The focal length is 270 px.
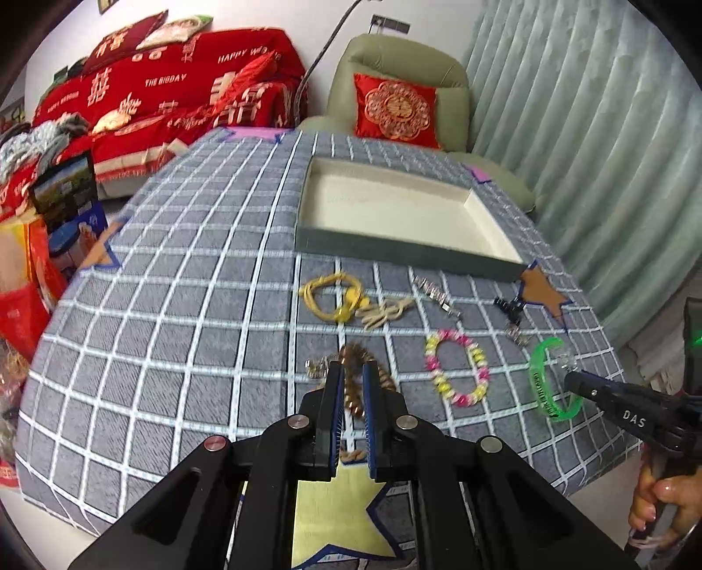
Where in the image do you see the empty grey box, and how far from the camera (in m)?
[407,254], 0.279 m

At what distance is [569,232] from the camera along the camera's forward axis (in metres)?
0.733

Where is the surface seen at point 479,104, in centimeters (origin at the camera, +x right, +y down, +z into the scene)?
(73.1, -114.7, 115.1)

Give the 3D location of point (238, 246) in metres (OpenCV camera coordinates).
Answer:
(-0.121, -0.056, 0.262)

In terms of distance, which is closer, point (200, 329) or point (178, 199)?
point (200, 329)

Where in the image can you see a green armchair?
[394,57]

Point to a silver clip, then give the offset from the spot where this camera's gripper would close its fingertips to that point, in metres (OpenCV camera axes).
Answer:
(436, 295), offset (0.084, -0.040, 0.138)

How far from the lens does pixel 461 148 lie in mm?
1230

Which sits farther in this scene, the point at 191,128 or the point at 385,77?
the point at 385,77

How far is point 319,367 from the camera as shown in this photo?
19.5 centimetres

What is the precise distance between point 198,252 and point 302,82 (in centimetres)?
91.2

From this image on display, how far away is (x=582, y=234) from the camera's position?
2.266 feet

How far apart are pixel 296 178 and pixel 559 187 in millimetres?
1009

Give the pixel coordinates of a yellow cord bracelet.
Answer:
(333, 296)

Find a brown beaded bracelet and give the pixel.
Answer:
(351, 395)

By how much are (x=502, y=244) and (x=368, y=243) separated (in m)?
0.228

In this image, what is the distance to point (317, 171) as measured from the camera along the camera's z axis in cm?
39.9

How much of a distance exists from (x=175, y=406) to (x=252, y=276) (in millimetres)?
136

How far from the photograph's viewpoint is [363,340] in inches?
8.68

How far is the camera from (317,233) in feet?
0.831

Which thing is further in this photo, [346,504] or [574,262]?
[574,262]

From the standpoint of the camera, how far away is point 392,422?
0.253ft
